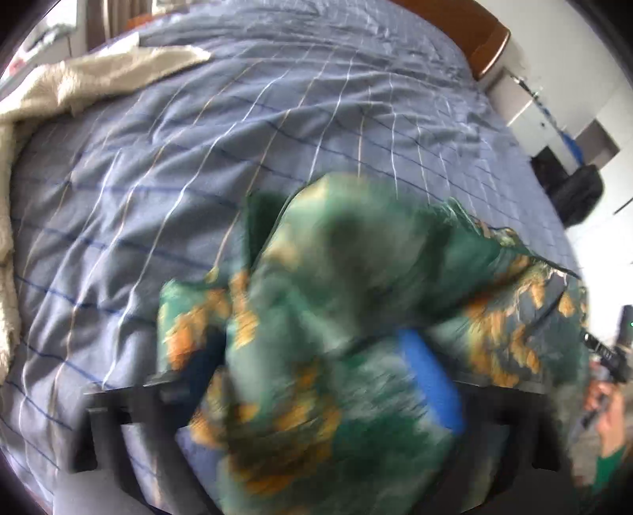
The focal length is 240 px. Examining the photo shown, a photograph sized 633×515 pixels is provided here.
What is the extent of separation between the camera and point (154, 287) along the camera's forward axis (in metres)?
0.130

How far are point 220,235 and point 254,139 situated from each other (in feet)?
0.335

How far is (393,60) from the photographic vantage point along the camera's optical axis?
0.523m

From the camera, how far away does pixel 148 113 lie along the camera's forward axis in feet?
0.581

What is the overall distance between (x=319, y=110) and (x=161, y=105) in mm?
182

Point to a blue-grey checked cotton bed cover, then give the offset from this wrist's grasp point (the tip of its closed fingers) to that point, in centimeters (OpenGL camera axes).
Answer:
(197,178), offset (-8.9, 9.9, -3.3)

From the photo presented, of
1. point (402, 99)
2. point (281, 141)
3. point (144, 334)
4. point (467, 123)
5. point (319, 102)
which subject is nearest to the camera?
point (144, 334)

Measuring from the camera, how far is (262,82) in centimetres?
24.5

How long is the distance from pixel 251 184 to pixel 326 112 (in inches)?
5.72

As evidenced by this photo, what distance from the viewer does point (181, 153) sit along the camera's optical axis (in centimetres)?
16.6

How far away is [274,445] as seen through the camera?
3.20 inches

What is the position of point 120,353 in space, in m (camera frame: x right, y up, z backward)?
(-0.120, -0.056, -0.107)

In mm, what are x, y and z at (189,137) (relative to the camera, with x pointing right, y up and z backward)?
(-111, 111, -176)

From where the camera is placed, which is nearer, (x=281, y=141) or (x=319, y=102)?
(x=281, y=141)

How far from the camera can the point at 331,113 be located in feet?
0.820

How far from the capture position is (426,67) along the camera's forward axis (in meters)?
0.641

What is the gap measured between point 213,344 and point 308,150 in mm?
195

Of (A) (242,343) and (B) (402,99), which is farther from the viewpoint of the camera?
(B) (402,99)

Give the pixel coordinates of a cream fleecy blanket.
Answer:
(79, 87)
